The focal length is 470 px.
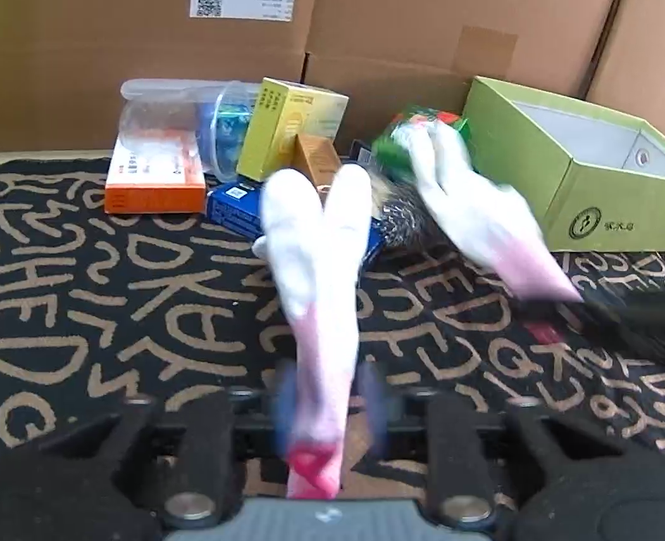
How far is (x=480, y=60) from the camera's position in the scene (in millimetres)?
406

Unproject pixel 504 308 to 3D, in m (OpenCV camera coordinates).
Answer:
(0.113, 0.025, 0.294)

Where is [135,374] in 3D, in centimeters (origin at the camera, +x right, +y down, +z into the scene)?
(-9.0, 4.8, 19.8)

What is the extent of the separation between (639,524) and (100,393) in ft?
0.656

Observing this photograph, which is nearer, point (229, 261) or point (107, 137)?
point (229, 261)

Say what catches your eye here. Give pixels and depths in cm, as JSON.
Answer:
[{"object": "patterned mat", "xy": [42, 321], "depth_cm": 20.4}]

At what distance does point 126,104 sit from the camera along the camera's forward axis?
1.016 feet

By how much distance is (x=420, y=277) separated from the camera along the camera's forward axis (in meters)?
0.302

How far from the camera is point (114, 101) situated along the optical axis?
13.06 inches

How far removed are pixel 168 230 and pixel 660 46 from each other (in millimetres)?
603

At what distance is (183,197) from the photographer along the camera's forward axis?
0.946ft

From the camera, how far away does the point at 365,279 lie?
28.8 cm

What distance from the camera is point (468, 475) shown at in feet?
0.222

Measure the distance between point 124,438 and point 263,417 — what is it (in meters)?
0.030

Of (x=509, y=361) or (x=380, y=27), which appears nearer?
(x=509, y=361)

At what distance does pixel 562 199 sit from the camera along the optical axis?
325 mm

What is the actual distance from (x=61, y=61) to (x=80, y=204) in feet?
0.406
